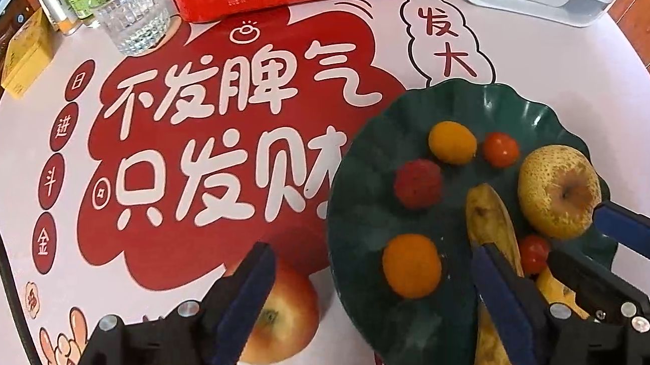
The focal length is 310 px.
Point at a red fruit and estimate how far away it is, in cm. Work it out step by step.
Position in the image: (418, 181)
Edge pixels: (418, 159), (418, 209)
Size in pixels = 209 - 159 = 50 px
True size ≈ 3.4 cm
Depth = focal length * true size / size in pixels = 310 * 3.4 / 50 = 21.1 cm
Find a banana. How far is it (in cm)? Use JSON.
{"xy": [488, 220], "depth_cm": 18.3}
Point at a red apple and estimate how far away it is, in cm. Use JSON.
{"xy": [285, 328], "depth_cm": 14.1}
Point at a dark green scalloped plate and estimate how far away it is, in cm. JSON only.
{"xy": [427, 337], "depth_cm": 17.4}
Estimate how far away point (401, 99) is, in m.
0.228
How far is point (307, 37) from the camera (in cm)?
28.2
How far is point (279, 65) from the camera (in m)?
0.265
